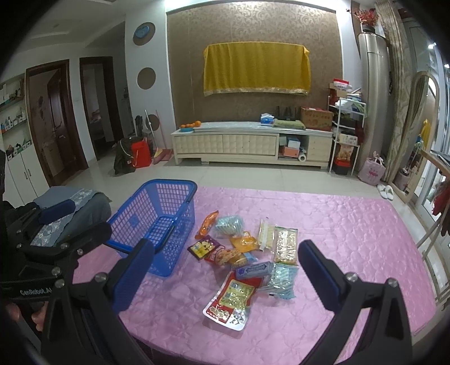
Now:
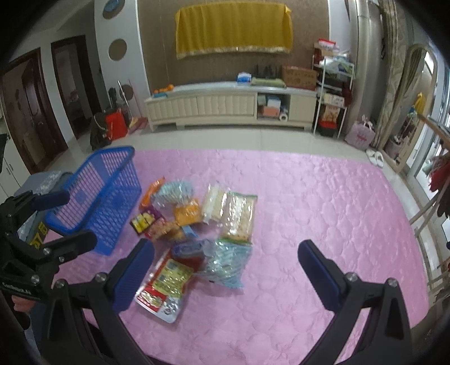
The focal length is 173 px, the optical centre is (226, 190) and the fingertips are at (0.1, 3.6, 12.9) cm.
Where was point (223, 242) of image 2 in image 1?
[279, 264]
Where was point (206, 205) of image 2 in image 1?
[260, 237]
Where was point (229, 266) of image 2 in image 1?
[286, 280]
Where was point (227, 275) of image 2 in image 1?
[285, 288]
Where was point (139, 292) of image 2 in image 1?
[208, 308]
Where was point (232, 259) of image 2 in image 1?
[288, 276]
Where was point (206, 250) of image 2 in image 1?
[269, 269]
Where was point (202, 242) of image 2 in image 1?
[266, 263]
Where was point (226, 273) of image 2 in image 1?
[284, 287]
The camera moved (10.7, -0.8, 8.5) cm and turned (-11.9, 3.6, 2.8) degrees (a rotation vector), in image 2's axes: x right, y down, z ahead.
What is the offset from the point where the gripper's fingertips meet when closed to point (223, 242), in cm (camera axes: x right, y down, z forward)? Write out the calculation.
Same point in image 1: (279, 264)
Lens distortion: too large to triangulate
Depth ≈ 29.8 cm
Right of the camera ≈ -0.5 cm
Down from the camera ≈ 9.2 cm
Offset = (right, down, depth) − fingertips = (-0.5, 9.2, 29.8) − (0.1, 3.6, 12.9) = (-0.6, 5.6, 16.9) cm
Between the fingers? no
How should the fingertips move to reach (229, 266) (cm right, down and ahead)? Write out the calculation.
Same point in image 1: (286, 280)
Lens distortion: too large to triangulate
Depth ≈ 26.0 cm
Right of the camera ≈ 0.5 cm
Down from the camera ≈ 12.1 cm
Offset = (right, down, depth) − fingertips = (0.5, 12.1, 26.0) − (0.1, 3.6, 12.9) = (0.4, 8.5, 13.1) cm
Between the fingers? no
